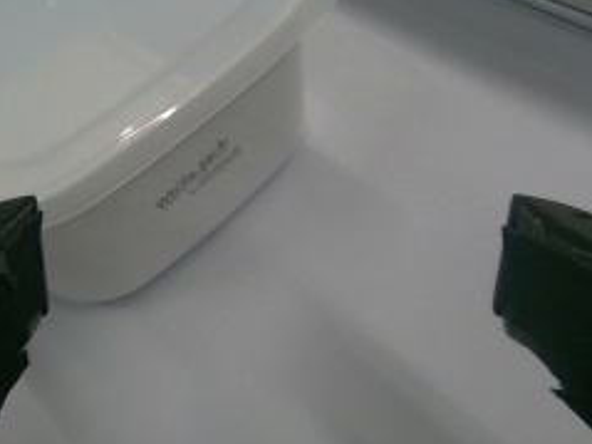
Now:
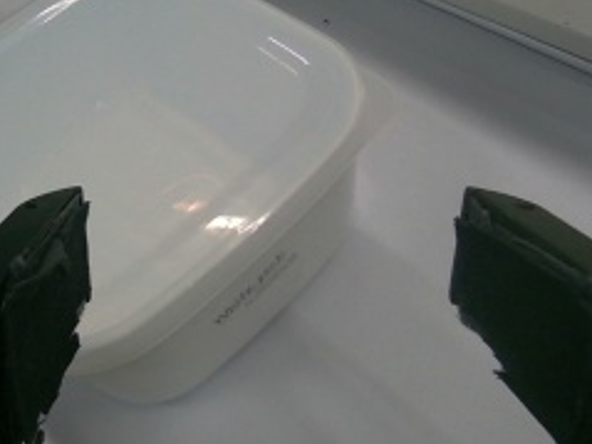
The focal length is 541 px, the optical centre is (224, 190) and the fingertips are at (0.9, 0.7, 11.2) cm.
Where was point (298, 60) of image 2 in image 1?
out of view
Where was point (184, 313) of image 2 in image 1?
[120, 173]
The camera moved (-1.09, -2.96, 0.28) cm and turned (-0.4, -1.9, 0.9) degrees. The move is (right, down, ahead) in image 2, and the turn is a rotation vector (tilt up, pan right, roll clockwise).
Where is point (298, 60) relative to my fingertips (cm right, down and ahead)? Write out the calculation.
Match in image 1: out of view, so can't triangulate
Depth by eye ≈ 14.1 cm
Right of the camera = (x − centre x) × depth ÷ focal length = (298 − 224) × 14.1 ÷ 541 = 1.9 cm
Down from the camera = (y − centre y) × depth ÷ focal length = (60 − 190) × 14.1 ÷ 541 = -3.4 cm
Offset = (right, down, depth) − fingertips = (1.9, -3.4, 14.1) − (0.9, 0.7, 11.2) = (1.0, -4.1, 2.9) cm
Would closing now pinch that exact spot? no
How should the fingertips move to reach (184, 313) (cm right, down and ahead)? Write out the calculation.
Match in image 1: (120, 173)
Lens distortion: small
With the camera's turn undone = (120, 173) rotated by (0.4, 1.9, -0.9) degrees = (138, 171)
Shift in y = 171 − 313 = -142 px
Pixels from centre = 171 − 190 = -19 px
Depth = (focal length × move down − pixels from centre × move ahead) ÷ shift = (541 × (-2.96) − (-19) × 0.28) ÷ (-142) = (-1601.36 − (-5.32)) ÷ (-142) = -1596.04 ÷ (-142) = 11.2 cm
Right of the camera = (x − centre x) × depth ÷ focal length = (184 − 224) × 11.2 ÷ 541 = -0.8 cm
Down from the camera = (y − centre y) × depth ÷ focal length = (313 − 190) × 11.2 ÷ 541 = 2.5 cm
Offset = (right, down, depth) − fingertips = (-0.8, 2.5, 11.2) − (0.9, 0.7, 11.2) = (-1.7, 1.8, 0.0) cm
Would closing now pinch that exact spot? no
